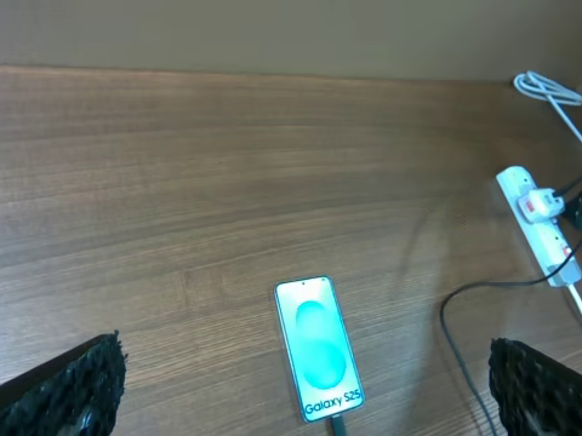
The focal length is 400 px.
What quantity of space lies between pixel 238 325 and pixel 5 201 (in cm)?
26.4

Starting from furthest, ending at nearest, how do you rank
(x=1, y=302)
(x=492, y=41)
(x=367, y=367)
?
(x=492, y=41) → (x=367, y=367) → (x=1, y=302)

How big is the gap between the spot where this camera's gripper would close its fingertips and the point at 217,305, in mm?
340

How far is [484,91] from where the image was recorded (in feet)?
2.444

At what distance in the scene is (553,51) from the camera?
28.76 inches

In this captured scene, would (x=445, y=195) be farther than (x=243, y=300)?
Yes

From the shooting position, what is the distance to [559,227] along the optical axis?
0.623 m

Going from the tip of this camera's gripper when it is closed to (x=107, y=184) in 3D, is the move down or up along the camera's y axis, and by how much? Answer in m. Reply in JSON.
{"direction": "up", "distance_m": 0.071}

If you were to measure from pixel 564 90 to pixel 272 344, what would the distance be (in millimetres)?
835

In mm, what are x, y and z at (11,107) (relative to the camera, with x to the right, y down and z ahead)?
(-311, -124, 455)

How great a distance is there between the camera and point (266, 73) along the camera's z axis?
0.590 metres

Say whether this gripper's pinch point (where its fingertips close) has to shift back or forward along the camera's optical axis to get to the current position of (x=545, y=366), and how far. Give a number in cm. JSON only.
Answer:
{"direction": "back", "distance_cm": 1.8}

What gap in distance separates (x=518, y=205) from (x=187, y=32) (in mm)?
549

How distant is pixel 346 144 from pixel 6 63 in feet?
1.399

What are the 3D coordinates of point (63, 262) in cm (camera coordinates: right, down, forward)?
(-22.3, 4.4, 39.8)

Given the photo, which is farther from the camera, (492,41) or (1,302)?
(492,41)

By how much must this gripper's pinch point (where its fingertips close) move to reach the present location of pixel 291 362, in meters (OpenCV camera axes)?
(-0.004, 0.117, 0.315)

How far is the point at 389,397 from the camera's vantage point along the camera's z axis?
1.403 feet

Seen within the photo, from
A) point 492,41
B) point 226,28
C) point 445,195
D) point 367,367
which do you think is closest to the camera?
point 367,367

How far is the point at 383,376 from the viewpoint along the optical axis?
1.434 ft

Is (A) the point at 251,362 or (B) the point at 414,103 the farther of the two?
(B) the point at 414,103

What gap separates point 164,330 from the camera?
395 millimetres

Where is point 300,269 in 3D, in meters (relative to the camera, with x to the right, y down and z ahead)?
(0.011, 0.061, 0.466)

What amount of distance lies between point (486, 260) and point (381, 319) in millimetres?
207

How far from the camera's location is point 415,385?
1.448 feet

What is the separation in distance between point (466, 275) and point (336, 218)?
0.202 m

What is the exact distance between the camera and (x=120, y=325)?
0.387m
